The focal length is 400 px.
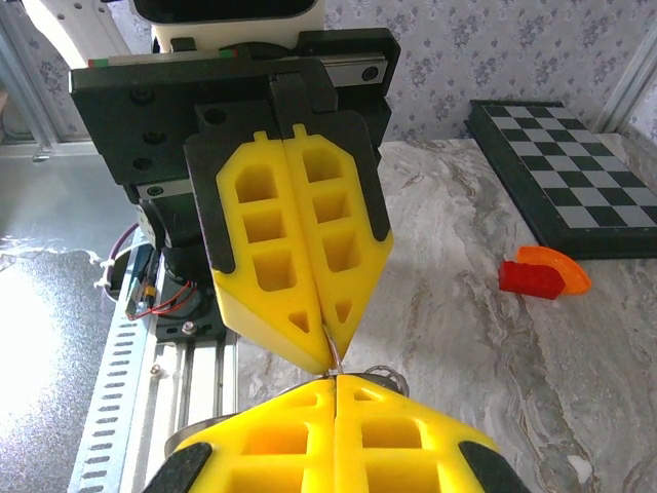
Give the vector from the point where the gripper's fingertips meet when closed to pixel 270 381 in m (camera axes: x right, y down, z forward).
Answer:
(-0.058, 0.093, 0.290)

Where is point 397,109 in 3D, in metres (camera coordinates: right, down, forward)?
(0.121, -0.246, 0.715)

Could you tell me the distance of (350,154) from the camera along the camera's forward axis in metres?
0.119

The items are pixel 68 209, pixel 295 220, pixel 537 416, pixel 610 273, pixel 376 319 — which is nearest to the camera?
pixel 295 220

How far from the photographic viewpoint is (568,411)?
14.77 inches

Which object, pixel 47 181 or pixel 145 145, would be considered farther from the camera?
pixel 47 181

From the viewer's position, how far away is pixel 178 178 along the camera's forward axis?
145mm

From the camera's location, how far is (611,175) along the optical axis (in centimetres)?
58.1

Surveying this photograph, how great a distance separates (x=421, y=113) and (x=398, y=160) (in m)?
0.140

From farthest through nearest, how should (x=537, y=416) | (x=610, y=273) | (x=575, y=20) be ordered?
(x=575, y=20) > (x=610, y=273) > (x=537, y=416)

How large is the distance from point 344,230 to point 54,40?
16.13 inches

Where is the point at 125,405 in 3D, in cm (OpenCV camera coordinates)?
(-18.6, 14.4, 36.2)

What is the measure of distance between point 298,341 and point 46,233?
1.743 ft

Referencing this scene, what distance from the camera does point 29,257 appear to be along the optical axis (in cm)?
47.4

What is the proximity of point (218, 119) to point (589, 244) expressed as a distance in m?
0.522

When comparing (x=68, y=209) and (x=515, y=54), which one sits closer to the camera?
(x=68, y=209)

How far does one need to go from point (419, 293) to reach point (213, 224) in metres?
0.390

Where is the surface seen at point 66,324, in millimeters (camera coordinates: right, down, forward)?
(-277, 81, 417)

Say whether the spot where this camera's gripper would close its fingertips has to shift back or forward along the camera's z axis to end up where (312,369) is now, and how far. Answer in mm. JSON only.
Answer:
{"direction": "forward", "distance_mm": 19}

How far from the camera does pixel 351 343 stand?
416 mm

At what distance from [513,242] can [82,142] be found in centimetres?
67.5

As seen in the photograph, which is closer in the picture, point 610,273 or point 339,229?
point 339,229

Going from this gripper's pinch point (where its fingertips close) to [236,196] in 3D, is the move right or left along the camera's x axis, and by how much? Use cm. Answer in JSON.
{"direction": "left", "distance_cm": 2.6}

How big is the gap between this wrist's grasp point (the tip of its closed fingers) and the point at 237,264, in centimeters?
4.1

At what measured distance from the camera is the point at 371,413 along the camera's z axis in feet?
0.241

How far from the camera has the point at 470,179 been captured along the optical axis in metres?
0.626

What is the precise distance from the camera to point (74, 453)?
1.095 feet
